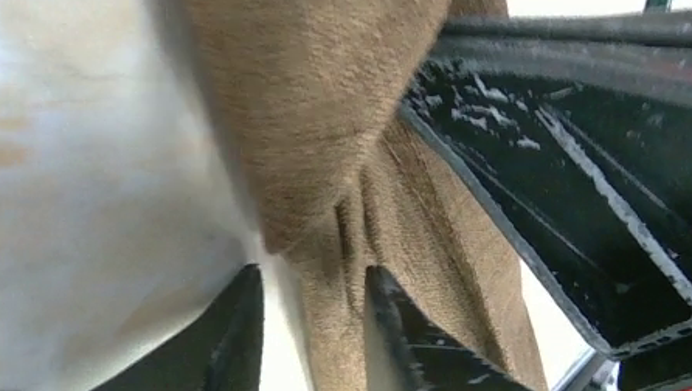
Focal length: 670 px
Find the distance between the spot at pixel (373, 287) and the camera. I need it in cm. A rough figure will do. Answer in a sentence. The spot at pixel (373, 287) sits about 13 centimeters away.
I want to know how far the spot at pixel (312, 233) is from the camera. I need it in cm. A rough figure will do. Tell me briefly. Approximately 15 centimeters.
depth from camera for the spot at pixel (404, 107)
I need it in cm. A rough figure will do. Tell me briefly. Looks like 14 centimeters.
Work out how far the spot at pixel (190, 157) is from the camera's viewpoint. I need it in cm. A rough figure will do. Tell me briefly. Around 12 centimeters.
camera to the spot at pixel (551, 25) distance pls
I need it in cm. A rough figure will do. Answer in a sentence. The camera is 13 centimeters from the spot at pixel (551, 25).
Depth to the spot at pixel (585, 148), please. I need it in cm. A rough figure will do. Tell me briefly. Roughly 13 centimeters.
